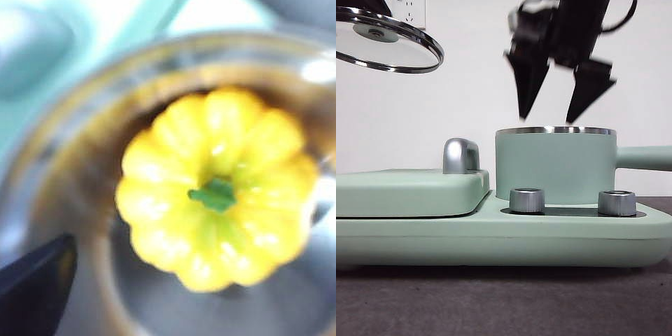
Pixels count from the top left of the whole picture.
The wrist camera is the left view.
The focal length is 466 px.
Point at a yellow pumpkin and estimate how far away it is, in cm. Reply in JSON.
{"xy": [216, 189], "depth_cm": 16.7}
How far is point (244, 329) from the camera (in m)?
0.234
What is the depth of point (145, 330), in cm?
22.4
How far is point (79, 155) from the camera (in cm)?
15.6
